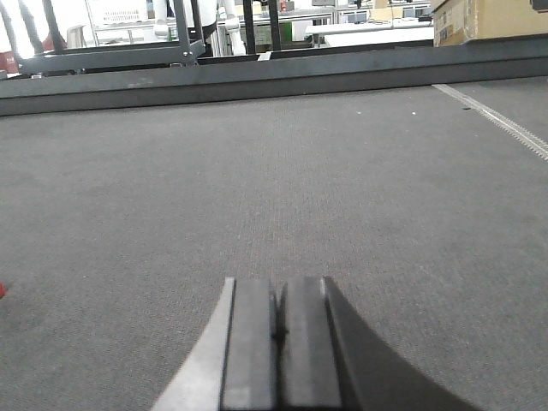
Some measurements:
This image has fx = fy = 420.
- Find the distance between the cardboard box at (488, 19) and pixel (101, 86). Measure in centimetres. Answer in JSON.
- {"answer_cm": 82.1}
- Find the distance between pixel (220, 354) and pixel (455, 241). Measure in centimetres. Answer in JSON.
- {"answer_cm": 34.0}
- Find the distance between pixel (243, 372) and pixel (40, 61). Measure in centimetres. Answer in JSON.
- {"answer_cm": 181.9}
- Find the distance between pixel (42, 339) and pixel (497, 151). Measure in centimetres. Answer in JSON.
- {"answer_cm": 54.4}
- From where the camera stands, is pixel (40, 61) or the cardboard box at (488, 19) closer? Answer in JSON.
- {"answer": "cardboard box at (488, 19)"}
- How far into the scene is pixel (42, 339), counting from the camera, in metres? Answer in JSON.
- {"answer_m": 0.307}
